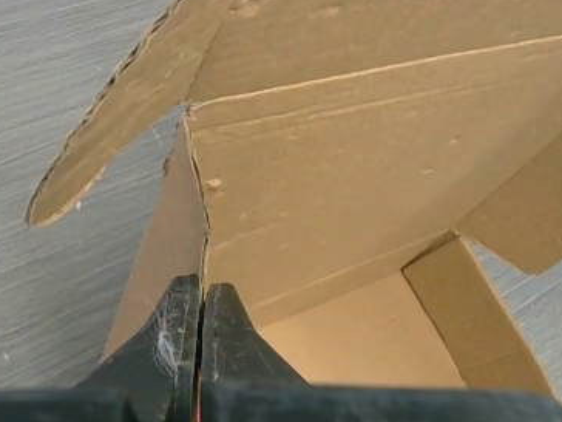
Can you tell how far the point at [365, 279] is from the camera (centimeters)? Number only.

41.5

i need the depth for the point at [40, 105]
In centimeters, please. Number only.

43.0

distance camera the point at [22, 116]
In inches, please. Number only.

16.6

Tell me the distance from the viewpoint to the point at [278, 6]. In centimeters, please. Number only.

13.1

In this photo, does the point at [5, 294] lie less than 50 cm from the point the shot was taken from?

Yes.

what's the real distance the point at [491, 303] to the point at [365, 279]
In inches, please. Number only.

3.2

